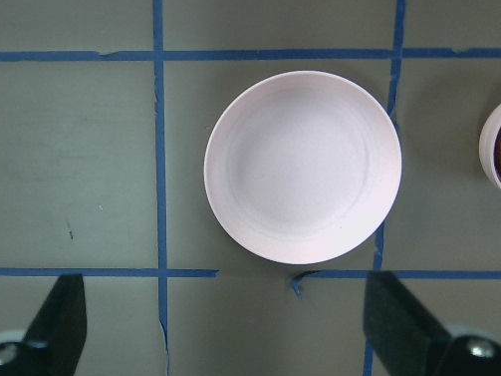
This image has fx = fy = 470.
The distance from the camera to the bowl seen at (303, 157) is 48.2cm.
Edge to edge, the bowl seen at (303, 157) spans 19.4cm.
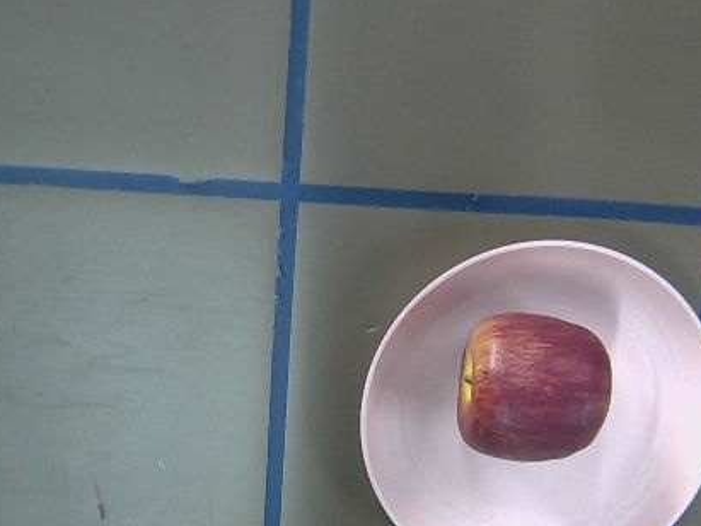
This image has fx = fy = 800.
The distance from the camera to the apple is 37.4cm.
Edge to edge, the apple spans 7.0cm.
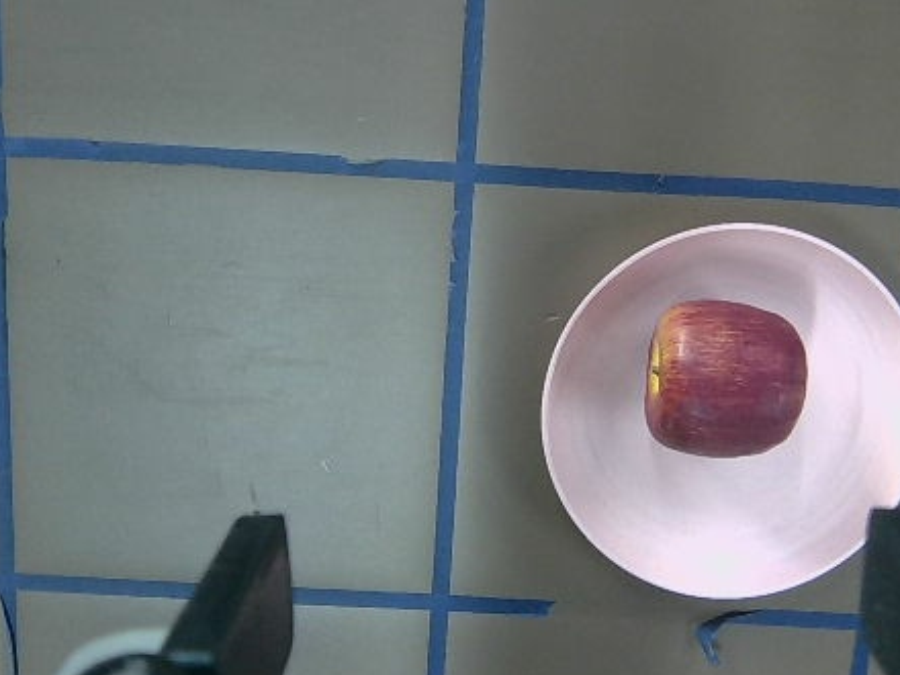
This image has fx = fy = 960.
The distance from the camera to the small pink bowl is 51.3cm.
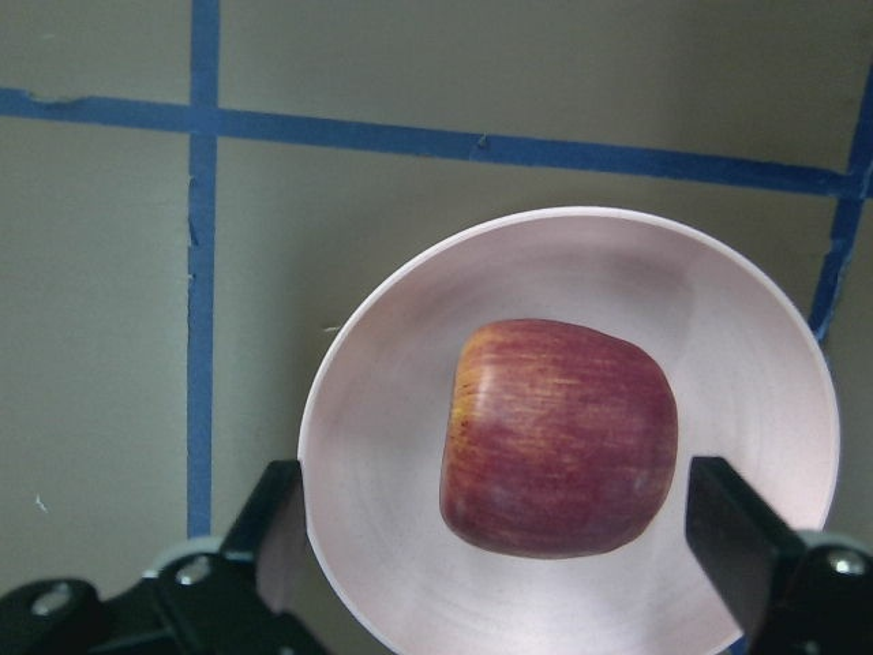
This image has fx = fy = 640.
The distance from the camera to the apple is 17.4cm.
